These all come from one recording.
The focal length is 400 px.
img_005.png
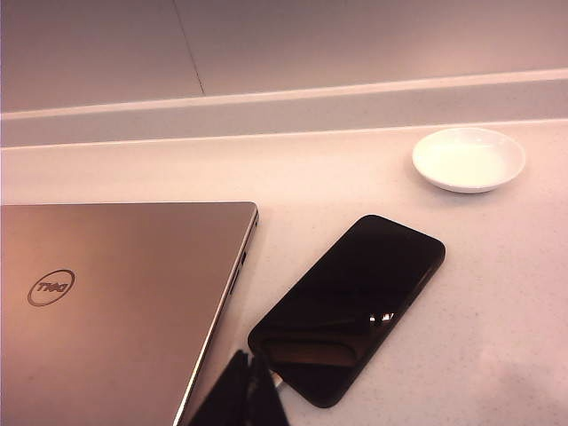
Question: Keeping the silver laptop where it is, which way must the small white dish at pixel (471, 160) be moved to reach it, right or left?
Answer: left

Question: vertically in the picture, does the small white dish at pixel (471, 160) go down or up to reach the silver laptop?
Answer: down

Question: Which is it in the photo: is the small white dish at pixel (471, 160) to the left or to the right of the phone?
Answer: right

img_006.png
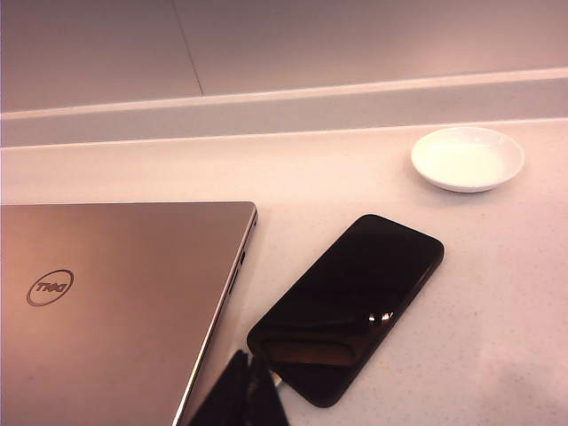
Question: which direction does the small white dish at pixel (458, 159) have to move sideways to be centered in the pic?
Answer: left

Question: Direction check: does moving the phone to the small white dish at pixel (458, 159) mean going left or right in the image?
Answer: right

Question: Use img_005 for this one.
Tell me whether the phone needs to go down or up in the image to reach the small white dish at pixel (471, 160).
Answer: up

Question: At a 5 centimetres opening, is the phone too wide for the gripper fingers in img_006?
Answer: yes

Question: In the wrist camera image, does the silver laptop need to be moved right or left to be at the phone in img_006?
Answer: right

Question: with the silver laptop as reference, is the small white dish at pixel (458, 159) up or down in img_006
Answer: up

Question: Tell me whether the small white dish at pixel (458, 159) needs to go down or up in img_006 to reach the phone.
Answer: down

